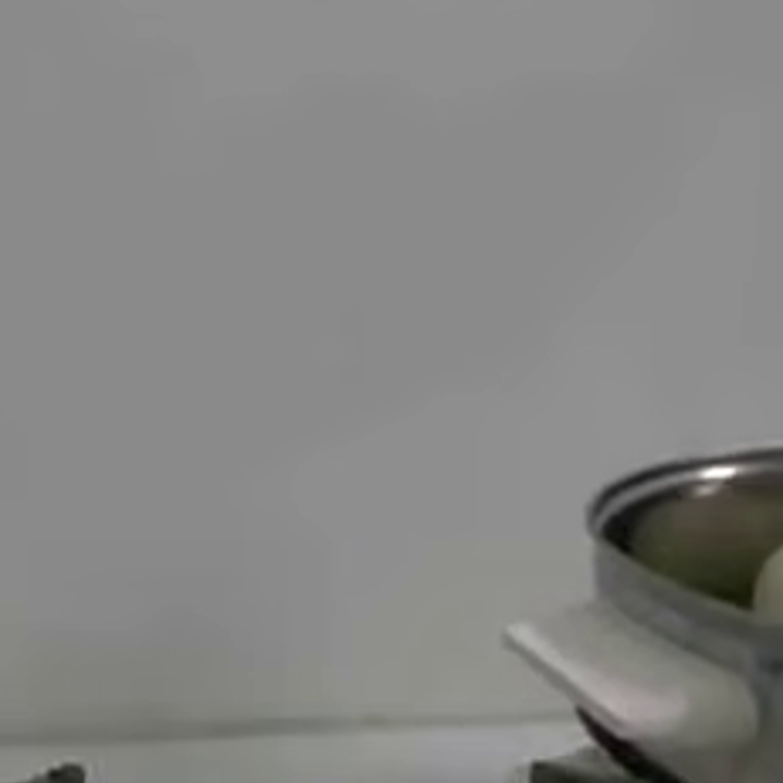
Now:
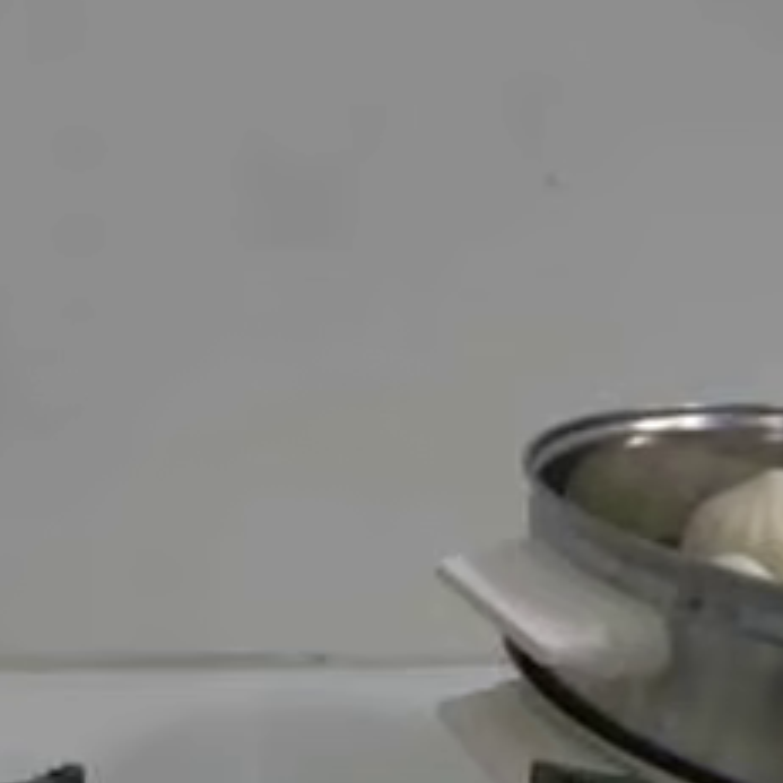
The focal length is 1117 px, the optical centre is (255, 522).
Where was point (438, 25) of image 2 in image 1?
[471, 77]
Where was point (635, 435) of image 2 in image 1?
[702, 484]
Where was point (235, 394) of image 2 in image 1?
[280, 456]
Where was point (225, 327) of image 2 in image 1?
[268, 388]
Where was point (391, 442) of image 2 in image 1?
[441, 497]
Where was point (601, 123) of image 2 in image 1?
[642, 166]
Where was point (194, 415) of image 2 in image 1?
[240, 478]
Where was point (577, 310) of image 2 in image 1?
[627, 355]
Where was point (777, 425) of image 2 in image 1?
out of view
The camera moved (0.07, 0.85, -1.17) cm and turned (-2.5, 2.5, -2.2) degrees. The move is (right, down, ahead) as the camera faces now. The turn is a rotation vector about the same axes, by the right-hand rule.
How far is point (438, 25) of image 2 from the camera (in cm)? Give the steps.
Same point in image 1: (471, 77)
Lens distortion: small
Without the rotation = (471, 77) rotated by (2.5, -2.5, 2.2) degrees = (442, 31)
Parallax in y = 31 - 25 = 6 px, too small to triangulate
Depth by eye: about 64.8 cm
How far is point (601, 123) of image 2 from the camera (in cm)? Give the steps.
Same point in image 1: (642, 166)
Lens distortion: small
Without the rotation = (642, 166) rotated by (2.5, -2.5, 2.2) degrees = (608, 131)
Parallax in y = 131 - 123 = 8 px, too small to triangulate
Depth by eye: about 67.1 cm
